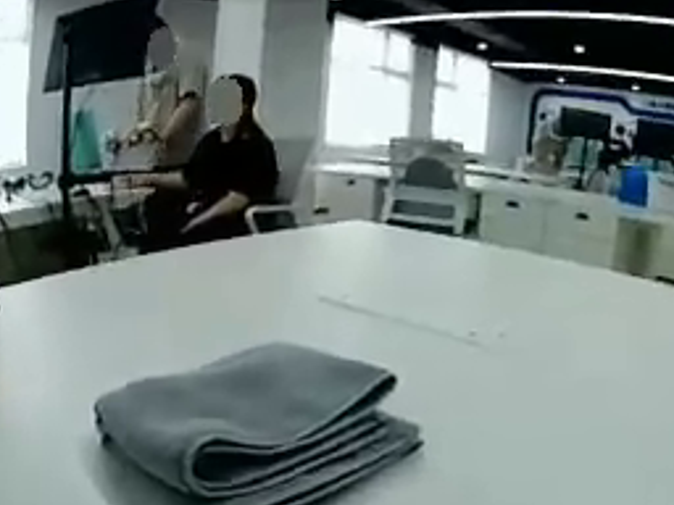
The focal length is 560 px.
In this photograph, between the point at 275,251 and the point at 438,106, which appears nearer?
the point at 275,251

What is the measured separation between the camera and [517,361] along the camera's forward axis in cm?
55.5

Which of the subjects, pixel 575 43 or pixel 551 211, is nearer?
pixel 551 211

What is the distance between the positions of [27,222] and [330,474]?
2149 mm

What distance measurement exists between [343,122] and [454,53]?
1.567m

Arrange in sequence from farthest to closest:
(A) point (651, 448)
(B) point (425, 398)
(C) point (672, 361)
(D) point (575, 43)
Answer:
1. (D) point (575, 43)
2. (C) point (672, 361)
3. (B) point (425, 398)
4. (A) point (651, 448)

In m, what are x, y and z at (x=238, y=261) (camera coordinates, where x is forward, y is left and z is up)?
(0.988, 0.177, -0.014)

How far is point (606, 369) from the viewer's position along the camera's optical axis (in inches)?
21.14

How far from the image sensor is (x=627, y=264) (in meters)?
2.769

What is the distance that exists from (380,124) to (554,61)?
2250 millimetres

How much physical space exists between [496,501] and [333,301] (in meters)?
0.459

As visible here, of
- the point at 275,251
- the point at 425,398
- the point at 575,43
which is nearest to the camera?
the point at 425,398

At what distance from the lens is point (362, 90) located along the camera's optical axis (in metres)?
5.830

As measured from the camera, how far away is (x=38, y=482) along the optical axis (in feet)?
1.042

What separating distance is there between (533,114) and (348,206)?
12.427ft

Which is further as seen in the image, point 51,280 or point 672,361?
point 51,280

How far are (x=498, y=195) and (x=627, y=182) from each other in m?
0.929

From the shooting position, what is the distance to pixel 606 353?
584 millimetres

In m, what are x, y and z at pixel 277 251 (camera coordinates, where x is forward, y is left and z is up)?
(1.083, 0.115, 0.004)

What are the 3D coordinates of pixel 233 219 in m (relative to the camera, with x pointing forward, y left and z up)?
(2.382, 0.449, 0.150)

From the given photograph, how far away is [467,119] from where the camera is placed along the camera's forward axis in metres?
6.140

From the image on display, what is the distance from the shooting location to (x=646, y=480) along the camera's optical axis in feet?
1.086

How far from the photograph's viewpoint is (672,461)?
353mm
